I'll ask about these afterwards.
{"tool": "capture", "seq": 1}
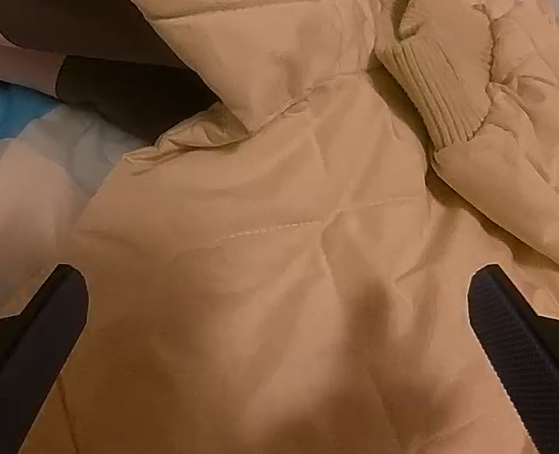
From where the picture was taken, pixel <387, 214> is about 178 millimetres away.
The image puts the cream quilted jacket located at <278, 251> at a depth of 164 millimetres.
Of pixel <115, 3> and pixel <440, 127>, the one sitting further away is pixel <440, 127>.
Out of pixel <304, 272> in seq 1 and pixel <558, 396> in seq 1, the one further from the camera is pixel <304, 272> in seq 1.
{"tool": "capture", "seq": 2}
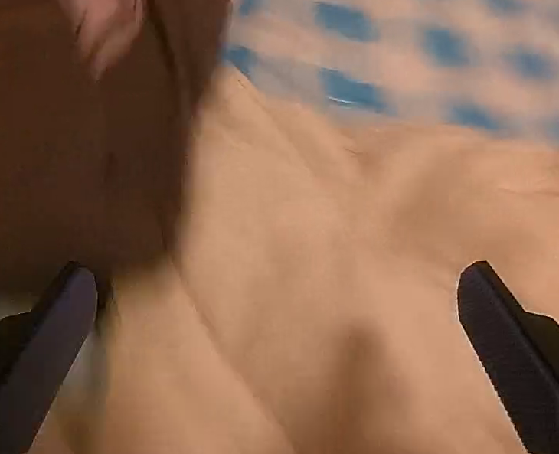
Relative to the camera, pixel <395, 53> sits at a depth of 400 millimetres.
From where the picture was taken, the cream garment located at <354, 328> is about 192 millimetres away.
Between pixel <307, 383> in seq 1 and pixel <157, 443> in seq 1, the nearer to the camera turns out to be pixel <157, 443> in seq 1.
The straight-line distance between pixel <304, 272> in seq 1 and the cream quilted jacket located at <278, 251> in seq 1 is 12 millimetres.
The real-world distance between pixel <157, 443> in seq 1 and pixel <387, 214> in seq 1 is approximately 116 millimetres.
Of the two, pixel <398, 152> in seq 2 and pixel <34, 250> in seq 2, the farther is pixel <398, 152> in seq 2.
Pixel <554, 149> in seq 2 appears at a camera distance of 305 millimetres.
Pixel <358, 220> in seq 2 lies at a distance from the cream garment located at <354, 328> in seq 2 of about 54 millimetres.
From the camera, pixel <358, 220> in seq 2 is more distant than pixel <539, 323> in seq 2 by 135 millimetres.
